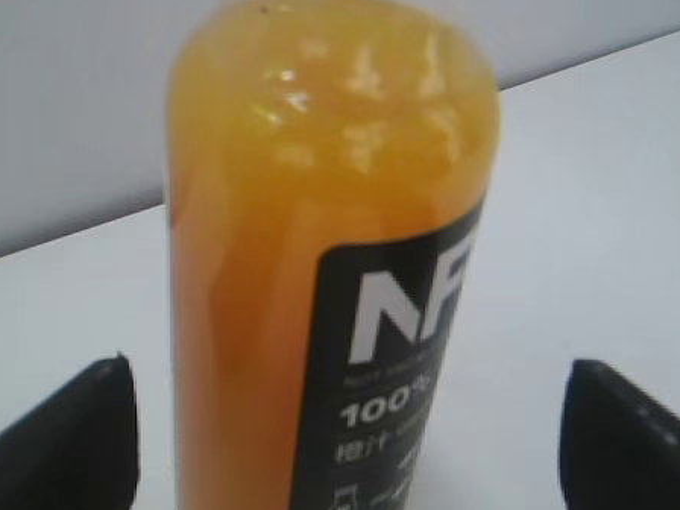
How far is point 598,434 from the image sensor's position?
10.4 centimetres

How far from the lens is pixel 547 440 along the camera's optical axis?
8.78 inches

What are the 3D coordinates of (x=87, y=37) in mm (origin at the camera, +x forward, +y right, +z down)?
(246, -84, -73)

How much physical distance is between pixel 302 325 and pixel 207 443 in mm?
38

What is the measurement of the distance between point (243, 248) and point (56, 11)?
0.17 metres

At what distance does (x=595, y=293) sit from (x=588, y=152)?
0.11 m

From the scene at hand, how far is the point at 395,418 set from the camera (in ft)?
0.42

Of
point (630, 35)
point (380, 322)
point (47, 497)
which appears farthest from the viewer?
point (630, 35)

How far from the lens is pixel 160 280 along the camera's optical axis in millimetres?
261

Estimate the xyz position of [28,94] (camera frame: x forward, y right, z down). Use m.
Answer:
(0.244, -0.103, -0.053)

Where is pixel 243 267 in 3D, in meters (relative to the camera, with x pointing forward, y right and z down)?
(0.106, -0.014, 0.002)

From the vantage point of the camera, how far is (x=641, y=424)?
96 mm

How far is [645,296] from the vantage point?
282mm

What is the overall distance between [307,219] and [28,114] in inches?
7.23

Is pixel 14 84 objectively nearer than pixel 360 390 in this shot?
No

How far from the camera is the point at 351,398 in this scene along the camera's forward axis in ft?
0.39

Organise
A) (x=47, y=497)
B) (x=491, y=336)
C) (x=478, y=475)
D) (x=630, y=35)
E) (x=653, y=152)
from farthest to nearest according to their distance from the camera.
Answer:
(x=630, y=35), (x=653, y=152), (x=491, y=336), (x=478, y=475), (x=47, y=497)

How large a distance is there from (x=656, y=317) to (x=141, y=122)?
0.663 feet

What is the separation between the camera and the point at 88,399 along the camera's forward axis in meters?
0.10

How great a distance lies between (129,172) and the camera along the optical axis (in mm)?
287

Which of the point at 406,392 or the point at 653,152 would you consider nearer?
the point at 406,392

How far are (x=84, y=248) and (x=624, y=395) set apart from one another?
0.706ft
